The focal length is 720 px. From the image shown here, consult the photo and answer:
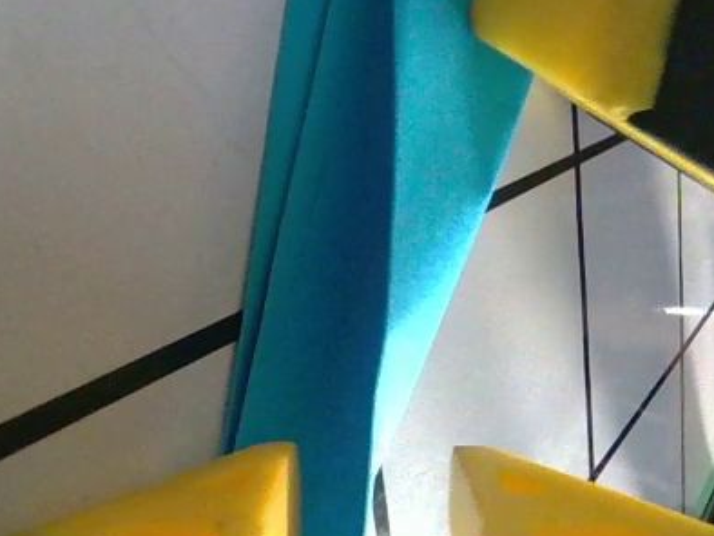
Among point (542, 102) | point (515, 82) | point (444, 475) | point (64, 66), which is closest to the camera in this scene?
point (64, 66)

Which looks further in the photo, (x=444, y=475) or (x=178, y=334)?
(x=444, y=475)

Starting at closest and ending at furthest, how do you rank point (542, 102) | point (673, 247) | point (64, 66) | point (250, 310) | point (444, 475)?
1. point (64, 66)
2. point (250, 310)
3. point (444, 475)
4. point (542, 102)
5. point (673, 247)

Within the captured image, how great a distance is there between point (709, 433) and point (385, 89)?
31.6 cm

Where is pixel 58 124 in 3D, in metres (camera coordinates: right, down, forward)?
(-0.034, -0.016, 0.080)

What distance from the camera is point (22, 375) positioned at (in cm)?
8.0

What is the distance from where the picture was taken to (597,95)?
9.4 cm

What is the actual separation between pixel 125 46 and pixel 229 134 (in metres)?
0.019

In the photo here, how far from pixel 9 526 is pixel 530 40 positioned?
9.3 centimetres

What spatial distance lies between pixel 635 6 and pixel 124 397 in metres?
0.082

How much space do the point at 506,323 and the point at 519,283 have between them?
11 millimetres

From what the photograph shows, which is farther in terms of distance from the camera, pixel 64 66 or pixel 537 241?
pixel 537 241

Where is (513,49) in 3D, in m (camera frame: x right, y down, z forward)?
(0.024, -0.034, 0.108)

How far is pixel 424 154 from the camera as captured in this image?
4.54 inches

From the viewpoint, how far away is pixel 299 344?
0.109 meters

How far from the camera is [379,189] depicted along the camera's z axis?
0.112 m

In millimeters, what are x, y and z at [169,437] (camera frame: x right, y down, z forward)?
(-25, 22, 97)

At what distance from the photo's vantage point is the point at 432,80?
0.114 meters

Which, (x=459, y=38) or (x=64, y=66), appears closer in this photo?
(x=64, y=66)

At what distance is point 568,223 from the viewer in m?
0.194

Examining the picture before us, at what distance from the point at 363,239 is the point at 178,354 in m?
0.033

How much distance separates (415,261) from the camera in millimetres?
117

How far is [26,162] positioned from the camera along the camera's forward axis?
0.255ft
